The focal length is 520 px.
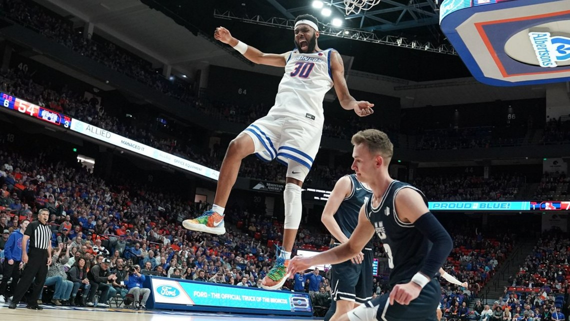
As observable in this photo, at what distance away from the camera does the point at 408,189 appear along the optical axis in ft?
12.3

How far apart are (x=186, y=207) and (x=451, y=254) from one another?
1799 cm

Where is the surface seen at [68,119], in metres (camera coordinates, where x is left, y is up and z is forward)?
(10.36, 1.96, 24.80)

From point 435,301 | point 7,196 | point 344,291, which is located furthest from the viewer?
point 7,196

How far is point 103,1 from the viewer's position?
28922 millimetres

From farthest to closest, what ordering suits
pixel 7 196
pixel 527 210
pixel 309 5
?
1. pixel 527 210
2. pixel 309 5
3. pixel 7 196

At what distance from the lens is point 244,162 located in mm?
38344

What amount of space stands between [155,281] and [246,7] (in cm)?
1988

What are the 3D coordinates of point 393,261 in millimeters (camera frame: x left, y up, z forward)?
(-838, -782, 4016)

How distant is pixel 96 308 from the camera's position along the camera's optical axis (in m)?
12.6

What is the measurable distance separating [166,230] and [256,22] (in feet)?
39.2

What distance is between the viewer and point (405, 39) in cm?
3064

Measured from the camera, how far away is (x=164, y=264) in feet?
61.6

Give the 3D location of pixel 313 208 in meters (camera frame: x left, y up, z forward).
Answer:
(-2.26, -3.77, 40.78)

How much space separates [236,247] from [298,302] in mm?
10369

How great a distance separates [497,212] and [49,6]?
106 feet

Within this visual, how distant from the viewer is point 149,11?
97.8 ft

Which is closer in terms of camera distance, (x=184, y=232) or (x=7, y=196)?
(x=7, y=196)

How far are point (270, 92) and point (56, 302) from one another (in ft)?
96.2

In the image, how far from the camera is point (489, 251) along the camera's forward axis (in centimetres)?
3384

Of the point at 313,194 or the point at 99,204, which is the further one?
the point at 313,194

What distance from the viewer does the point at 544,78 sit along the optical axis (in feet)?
56.3

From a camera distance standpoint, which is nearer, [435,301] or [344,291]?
[435,301]
